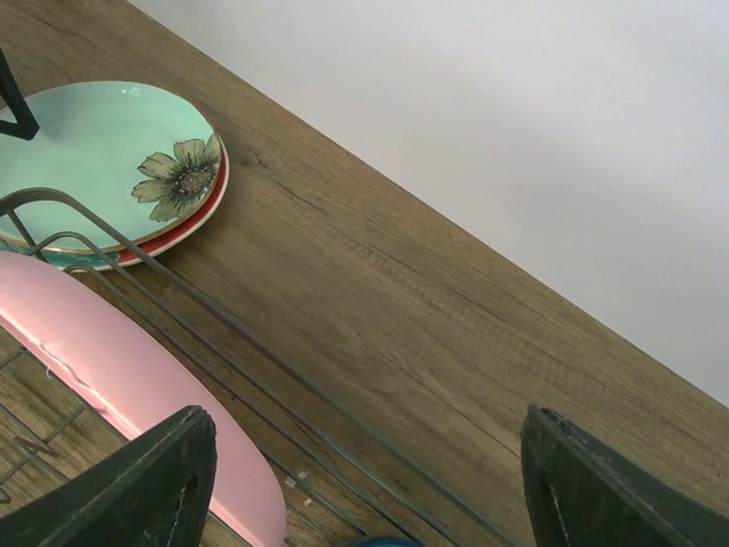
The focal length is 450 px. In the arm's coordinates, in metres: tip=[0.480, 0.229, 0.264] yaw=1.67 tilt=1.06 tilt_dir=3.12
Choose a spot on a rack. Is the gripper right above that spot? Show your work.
Rack: pixel (340, 498)
Going straight down, the gripper lands at: (289, 530)
Offset right in the picture ≈ 0.033 m
Offset up in the picture ≈ 0.021 m
Picture right, in the arm's axes = (cos(yaw), sin(yaw)) = (cos(1.67), sin(1.67)) = (-0.099, 0.995)
Picture up, in the arm's axes = (-sin(yaw), cos(yaw)) = (-0.995, -0.099)
Move = offset right × picture right + offset up × picture up = 0.033 × (-0.099, 0.995) + 0.021 × (-0.995, -0.099) = (-0.024, 0.031) m
Target = tip + move = (0.480, 0.229) + (-0.024, 0.031) = (0.456, 0.260) m
Length of the move = √((-0.024)² + 0.031²) = 0.039 m
Lined up (within 0.02 m)? 0.039 ≥ 0.02, so no
